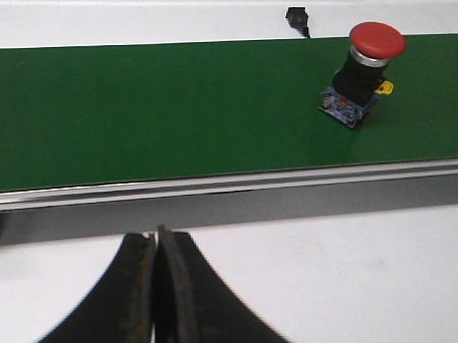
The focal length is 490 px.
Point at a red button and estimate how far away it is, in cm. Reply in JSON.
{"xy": [375, 39], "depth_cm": 35.2}
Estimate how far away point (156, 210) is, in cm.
41.6
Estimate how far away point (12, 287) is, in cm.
36.2
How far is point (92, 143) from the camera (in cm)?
36.4
